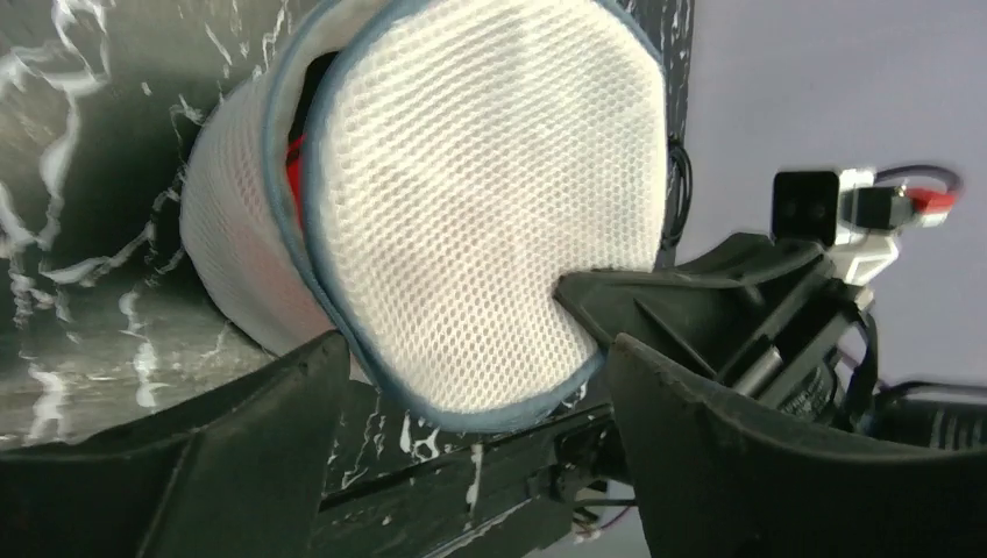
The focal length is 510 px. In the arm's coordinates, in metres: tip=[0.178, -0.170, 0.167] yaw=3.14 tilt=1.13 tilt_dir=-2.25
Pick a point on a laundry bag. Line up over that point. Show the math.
Laundry bag: pixel (470, 185)
Where the gripper would land: (413, 333)
Offset right in the image ≈ 0.015 m
Offset up in the image ≈ 0.048 m
Image right, in the arm's axes = (cos(yaw), sin(yaw)) = (cos(3.14), sin(3.14)) = (-1.000, 0.002)
Image up, in the arm's axes = (-sin(yaw), cos(yaw)) = (-0.002, -1.000)
Move = offset right × image right + offset up × image up = 0.015 × (-1.000, 0.002) + 0.048 × (-0.002, -1.000) = (-0.015, -0.048) m
Target = tip + move = (0.178, -0.170) + (-0.015, -0.048) = (0.163, -0.218) m
Length of the move = √((-0.015)² + (-0.048)²) = 0.050 m
Lined up already (within 0.02 m)? 0.050 ≥ 0.02, so no
